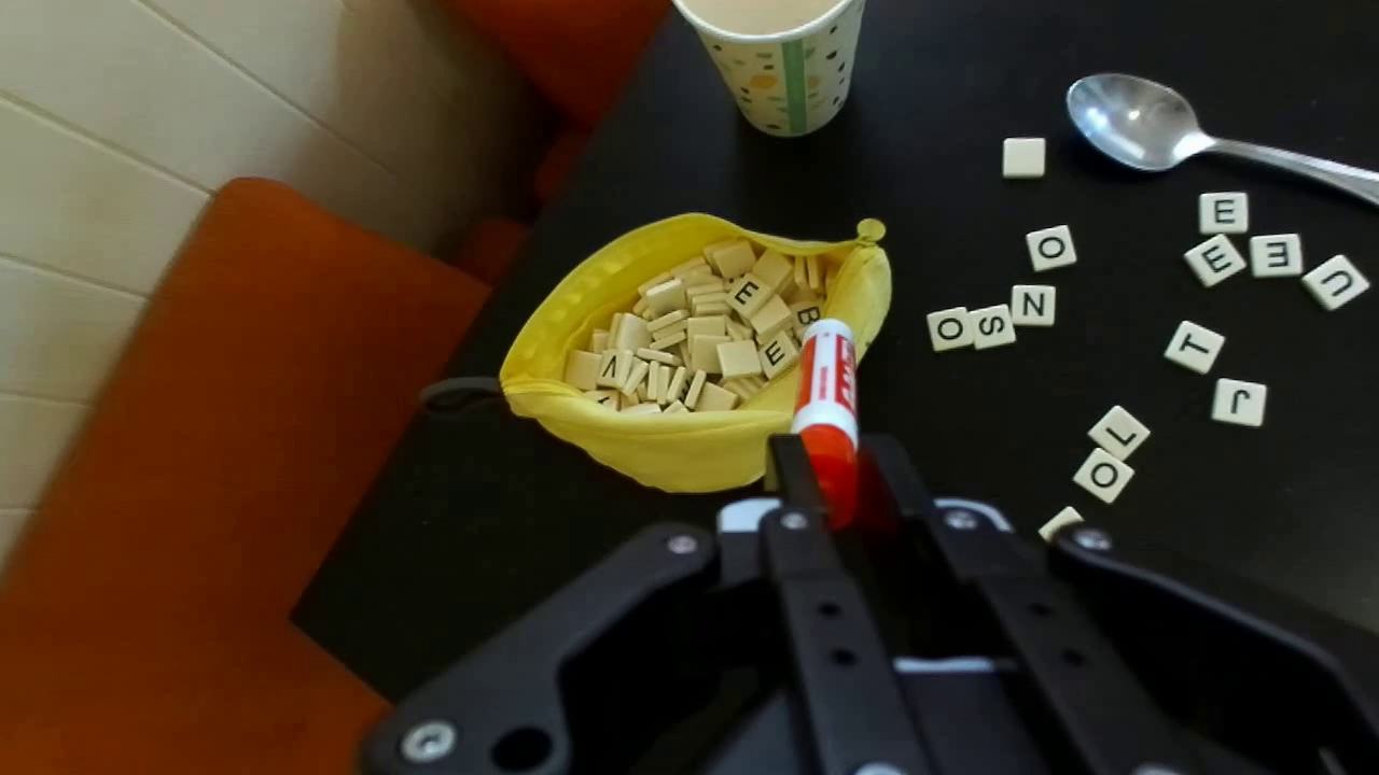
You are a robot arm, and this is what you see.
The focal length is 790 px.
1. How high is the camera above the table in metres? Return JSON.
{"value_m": 0.398}
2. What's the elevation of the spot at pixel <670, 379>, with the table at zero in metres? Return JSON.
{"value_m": 0.027}
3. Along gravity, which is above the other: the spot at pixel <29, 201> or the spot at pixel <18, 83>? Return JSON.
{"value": "spot at pixel <18, 83>"}
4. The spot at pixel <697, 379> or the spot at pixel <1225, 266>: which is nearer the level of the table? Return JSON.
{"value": "spot at pixel <1225, 266>"}
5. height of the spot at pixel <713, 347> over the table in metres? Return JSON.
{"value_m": 0.024}
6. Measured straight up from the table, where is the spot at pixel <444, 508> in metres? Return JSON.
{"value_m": 0.000}
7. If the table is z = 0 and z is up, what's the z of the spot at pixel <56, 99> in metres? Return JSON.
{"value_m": 0.071}
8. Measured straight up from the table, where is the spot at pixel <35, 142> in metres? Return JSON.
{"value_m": 0.069}
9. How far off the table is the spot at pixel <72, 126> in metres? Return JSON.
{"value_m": 0.056}
